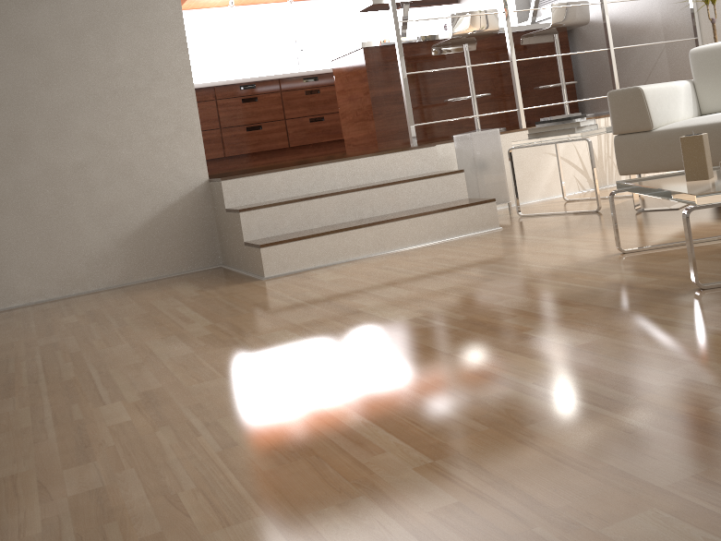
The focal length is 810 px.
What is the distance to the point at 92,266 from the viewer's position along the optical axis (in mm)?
3923

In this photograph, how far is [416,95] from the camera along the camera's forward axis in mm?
5965

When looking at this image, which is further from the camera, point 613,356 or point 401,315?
point 401,315

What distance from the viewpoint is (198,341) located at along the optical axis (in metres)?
2.49

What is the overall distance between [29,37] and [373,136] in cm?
278

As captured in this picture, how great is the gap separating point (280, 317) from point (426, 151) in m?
1.94

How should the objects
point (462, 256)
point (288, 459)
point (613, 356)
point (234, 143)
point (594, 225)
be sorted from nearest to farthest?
point (288, 459)
point (613, 356)
point (462, 256)
point (594, 225)
point (234, 143)

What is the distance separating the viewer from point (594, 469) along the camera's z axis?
4.04 feet

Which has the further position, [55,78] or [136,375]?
[55,78]

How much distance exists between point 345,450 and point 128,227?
2.81 m

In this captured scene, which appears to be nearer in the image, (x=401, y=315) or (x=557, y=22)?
(x=401, y=315)

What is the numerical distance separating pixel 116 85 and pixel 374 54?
2.42 meters

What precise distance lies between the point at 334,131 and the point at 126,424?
5.98 metres

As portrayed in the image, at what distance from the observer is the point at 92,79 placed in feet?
12.6

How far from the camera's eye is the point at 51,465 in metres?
1.59

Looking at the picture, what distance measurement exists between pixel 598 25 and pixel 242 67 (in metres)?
3.31

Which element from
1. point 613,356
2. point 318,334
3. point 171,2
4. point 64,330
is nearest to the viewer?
point 613,356

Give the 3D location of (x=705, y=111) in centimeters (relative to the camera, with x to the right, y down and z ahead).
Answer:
(170, -78, 395)

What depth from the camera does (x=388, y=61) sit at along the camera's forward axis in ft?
19.2

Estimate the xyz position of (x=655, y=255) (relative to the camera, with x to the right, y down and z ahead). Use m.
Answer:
(0.98, -0.05, 2.73)

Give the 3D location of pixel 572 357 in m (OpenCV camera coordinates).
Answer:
(0.45, 0.18, 1.77)

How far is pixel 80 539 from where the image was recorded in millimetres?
1257

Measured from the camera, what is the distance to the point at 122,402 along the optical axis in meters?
1.95
